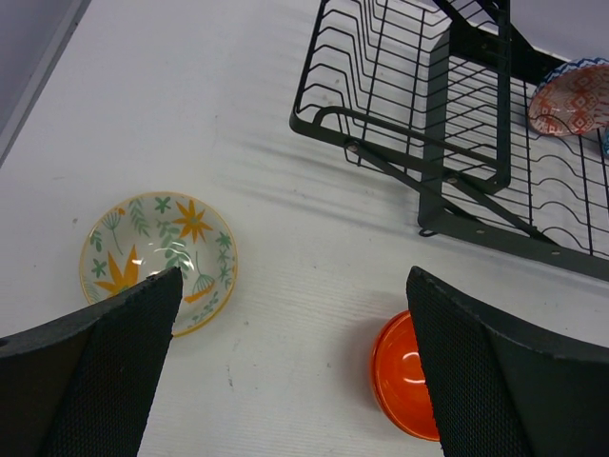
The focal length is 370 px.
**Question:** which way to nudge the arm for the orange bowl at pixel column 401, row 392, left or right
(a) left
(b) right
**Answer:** b

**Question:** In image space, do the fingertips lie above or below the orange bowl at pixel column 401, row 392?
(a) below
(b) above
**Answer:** b

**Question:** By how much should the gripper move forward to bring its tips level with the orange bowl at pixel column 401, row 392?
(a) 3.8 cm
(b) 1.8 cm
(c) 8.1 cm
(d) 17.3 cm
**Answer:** a

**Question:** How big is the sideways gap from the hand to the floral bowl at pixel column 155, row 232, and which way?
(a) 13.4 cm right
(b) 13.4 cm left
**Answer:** b

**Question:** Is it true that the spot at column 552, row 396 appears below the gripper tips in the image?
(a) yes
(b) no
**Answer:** a

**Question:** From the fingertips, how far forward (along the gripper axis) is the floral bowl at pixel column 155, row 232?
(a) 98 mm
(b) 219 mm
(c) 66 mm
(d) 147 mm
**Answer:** d

